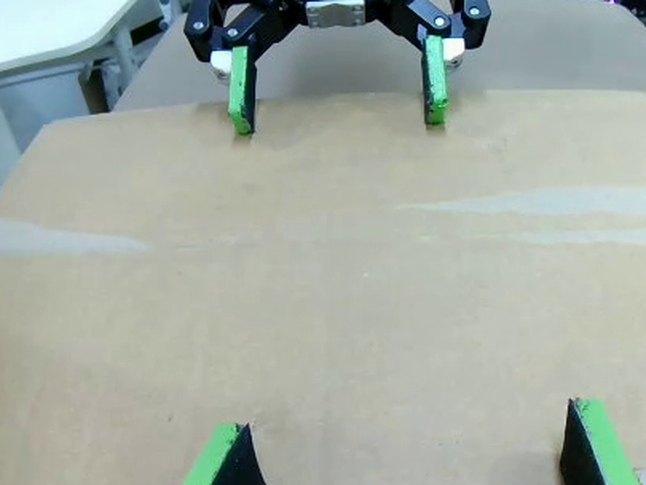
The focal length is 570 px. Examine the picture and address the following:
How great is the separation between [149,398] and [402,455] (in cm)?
7.7

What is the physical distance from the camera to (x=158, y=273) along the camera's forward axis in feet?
0.665

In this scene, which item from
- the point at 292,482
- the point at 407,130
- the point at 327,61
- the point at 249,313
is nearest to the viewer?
the point at 292,482

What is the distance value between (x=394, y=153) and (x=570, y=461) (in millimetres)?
154

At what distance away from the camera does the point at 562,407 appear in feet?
0.478

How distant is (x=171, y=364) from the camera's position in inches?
6.79

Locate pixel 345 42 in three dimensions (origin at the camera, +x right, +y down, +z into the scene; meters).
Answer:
(0.022, -0.217, 0.600)

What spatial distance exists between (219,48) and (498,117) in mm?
141

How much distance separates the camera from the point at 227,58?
0.273 meters

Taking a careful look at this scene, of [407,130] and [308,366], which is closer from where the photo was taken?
[308,366]

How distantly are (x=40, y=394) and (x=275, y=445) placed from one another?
0.082 m

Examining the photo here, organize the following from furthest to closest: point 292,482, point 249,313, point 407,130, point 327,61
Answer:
point 327,61, point 407,130, point 249,313, point 292,482

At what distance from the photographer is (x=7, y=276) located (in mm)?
213

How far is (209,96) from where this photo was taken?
0.536 m

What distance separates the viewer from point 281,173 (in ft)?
0.786

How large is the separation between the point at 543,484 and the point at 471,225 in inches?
3.98

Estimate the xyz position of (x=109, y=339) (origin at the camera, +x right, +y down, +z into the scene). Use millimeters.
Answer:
(-72, 32, 183)

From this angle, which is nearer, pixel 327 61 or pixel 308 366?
pixel 308 366

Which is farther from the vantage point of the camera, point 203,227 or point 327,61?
point 327,61

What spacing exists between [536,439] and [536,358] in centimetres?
2.8

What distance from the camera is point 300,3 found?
11.02 inches

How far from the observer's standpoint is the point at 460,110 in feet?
0.872

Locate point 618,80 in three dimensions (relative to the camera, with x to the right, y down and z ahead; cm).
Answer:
(28.8, -16.4, 50.3)
